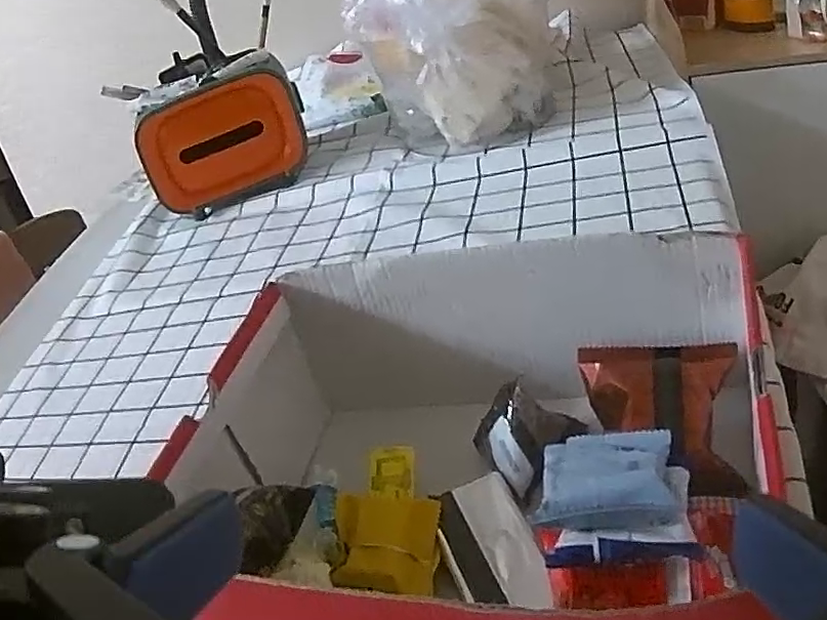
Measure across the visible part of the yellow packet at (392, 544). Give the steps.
Actual span ≈ 4.6 cm
Opposite edges: (344, 540), (437, 549)
Span in pixels = √((437 − 344)² + (549 − 540)²) = 93 px
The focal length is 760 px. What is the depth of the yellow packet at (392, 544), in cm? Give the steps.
Depth = focal length × actual span ÷ span in pixels = 760 × 4.6 ÷ 93 = 37.6 cm
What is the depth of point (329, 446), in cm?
47.4
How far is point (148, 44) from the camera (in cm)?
115.2
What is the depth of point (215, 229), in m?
0.800
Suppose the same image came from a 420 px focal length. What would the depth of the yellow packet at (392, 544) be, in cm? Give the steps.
Depth = focal length × actual span ÷ span in pixels = 420 × 4.6 ÷ 93 = 20.8 cm
